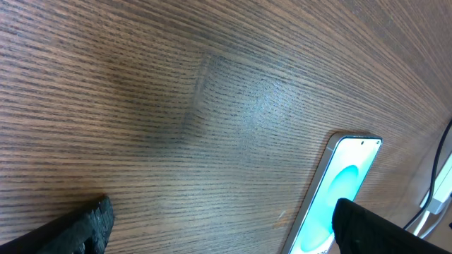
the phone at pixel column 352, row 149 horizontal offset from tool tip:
right 10.0 centimeters
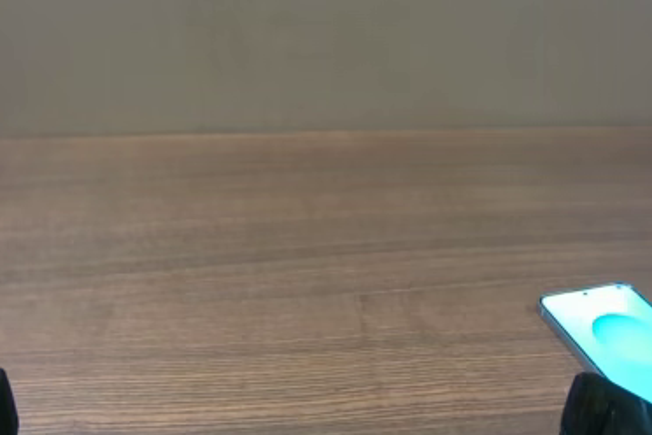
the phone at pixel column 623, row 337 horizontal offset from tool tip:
right 19.5 centimeters
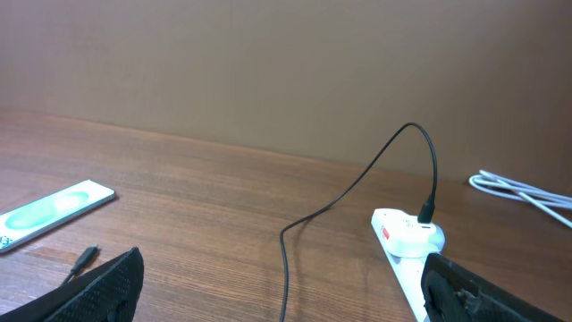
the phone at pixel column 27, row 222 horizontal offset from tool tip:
left 31.4 centimeters
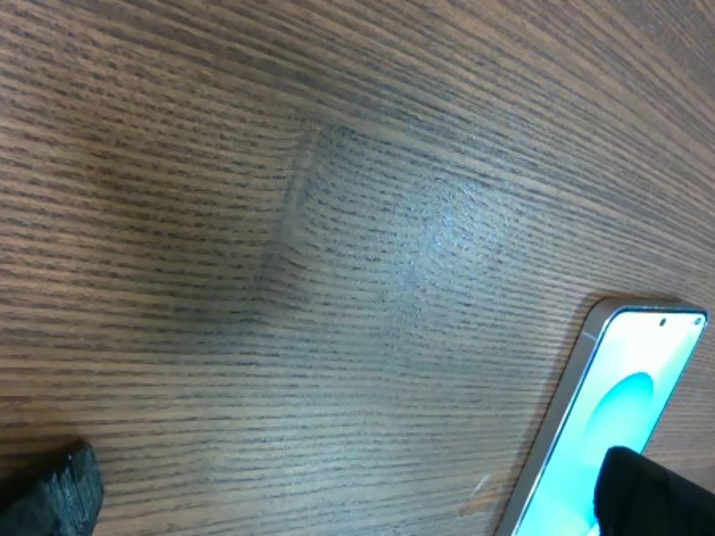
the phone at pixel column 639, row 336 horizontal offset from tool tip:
right 10.0 centimeters
